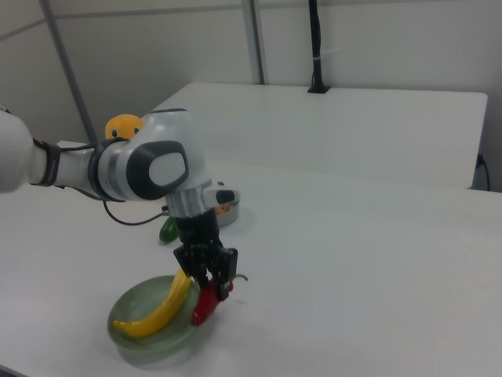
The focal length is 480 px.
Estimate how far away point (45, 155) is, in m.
0.702
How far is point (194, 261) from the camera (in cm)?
86.8
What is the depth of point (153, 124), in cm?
75.3
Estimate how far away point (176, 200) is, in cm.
79.9
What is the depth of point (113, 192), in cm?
74.3
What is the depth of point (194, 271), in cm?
88.7
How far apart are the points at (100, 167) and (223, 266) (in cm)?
27.0
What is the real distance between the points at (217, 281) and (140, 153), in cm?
28.8
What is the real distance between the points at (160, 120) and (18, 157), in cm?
24.8
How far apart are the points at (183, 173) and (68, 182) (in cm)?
17.9
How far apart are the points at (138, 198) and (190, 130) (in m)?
0.145
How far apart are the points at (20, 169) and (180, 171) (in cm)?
24.6
